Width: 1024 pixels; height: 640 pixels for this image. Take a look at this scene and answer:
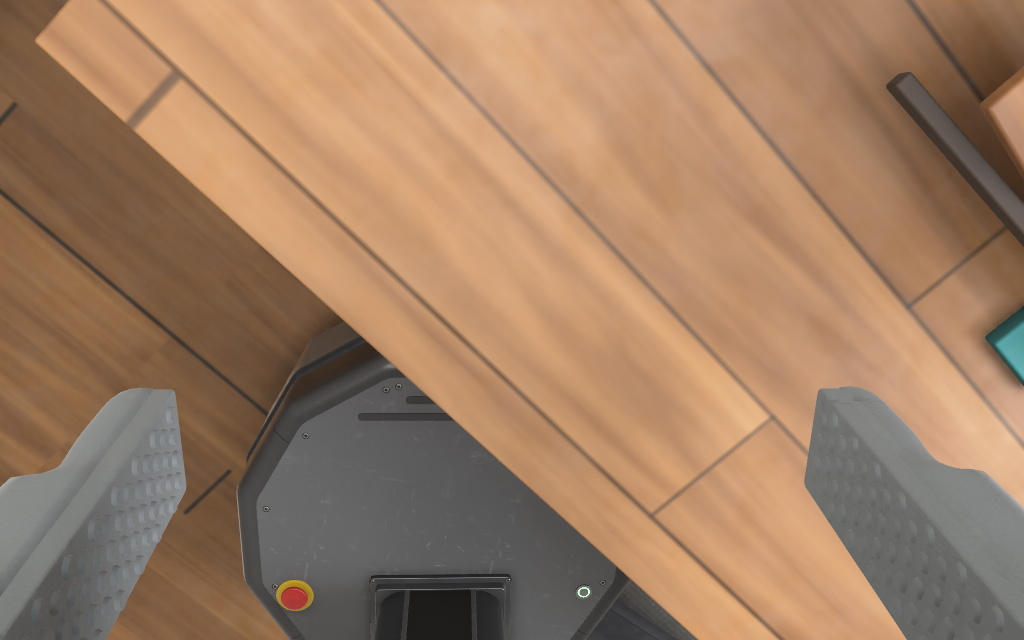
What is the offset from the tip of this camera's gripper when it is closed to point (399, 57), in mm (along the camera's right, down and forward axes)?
(-56, -157, 312)

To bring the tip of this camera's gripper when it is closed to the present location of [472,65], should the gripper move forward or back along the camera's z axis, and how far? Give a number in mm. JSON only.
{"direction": "forward", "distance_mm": 315}

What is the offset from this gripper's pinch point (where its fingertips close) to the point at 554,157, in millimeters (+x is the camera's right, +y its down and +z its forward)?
(25, -109, 334)

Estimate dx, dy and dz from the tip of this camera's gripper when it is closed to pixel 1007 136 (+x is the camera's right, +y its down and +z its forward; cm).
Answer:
(22.1, -10.2, 24.2)

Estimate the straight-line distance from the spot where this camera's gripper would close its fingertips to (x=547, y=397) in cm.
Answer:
38.6

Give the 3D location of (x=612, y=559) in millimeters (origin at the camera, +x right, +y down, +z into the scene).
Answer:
(65, 154, 590)

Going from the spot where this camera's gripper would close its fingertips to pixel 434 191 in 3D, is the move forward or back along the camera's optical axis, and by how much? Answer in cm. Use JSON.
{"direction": "forward", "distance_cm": 33.7}

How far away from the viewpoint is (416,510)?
1.144m

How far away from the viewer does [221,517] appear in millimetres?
1429

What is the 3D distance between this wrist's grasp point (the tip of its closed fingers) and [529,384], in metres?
0.381

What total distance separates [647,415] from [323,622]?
793 mm

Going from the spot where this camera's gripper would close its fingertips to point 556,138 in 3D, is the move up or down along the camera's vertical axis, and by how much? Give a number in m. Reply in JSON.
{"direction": "up", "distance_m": 0.119}

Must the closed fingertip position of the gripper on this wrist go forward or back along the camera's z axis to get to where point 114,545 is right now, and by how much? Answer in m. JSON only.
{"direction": "back", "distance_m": 0.036}

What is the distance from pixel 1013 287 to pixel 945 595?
0.488m

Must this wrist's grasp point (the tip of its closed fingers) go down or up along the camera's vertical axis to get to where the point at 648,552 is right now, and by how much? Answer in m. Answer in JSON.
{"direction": "down", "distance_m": 0.129}

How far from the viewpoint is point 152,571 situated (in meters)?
1.456

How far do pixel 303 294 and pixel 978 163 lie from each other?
101.8 cm

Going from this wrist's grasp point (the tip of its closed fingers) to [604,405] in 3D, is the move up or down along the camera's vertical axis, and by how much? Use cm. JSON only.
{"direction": "down", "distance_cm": 3.0}

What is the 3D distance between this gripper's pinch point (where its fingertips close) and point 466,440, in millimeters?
962

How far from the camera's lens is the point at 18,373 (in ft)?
4.354
